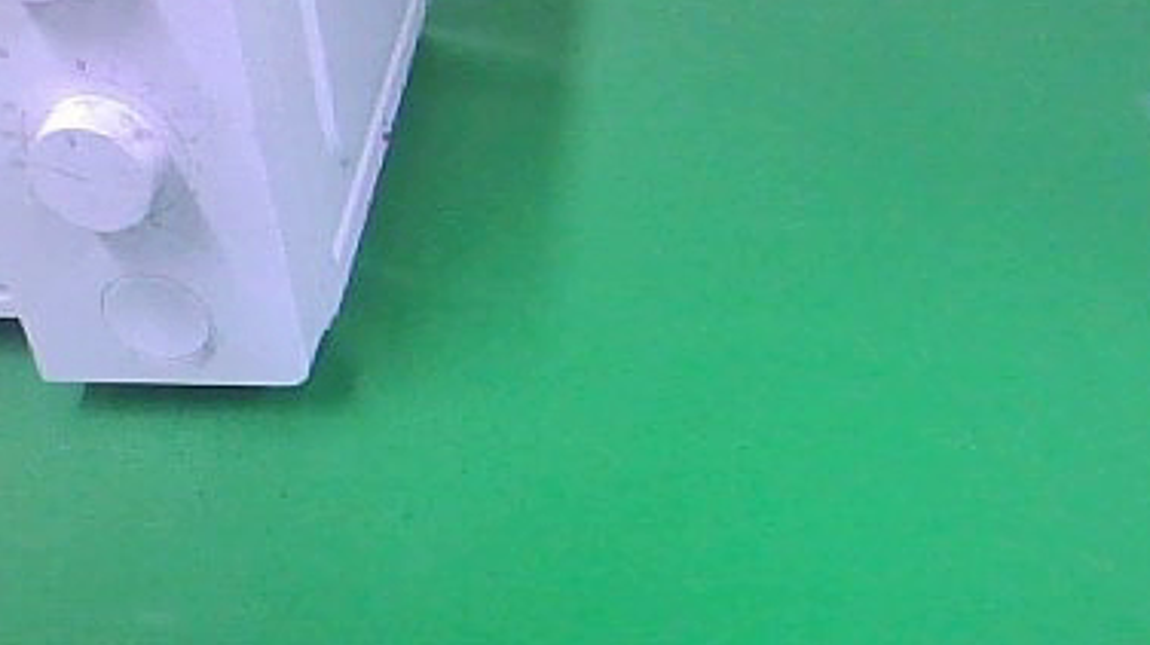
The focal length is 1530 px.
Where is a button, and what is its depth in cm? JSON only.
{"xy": [157, 319], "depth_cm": 50.3}
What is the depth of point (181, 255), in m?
0.486
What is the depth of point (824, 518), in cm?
50.1
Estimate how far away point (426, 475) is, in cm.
51.7
